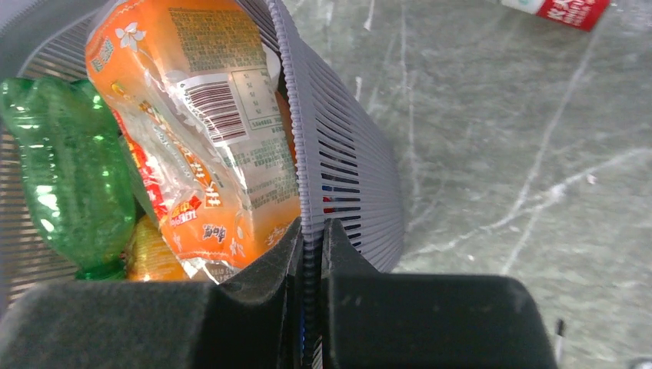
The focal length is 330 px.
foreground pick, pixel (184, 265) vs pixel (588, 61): pixel (184, 265)
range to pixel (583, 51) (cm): 33.4
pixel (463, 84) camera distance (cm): 37.9
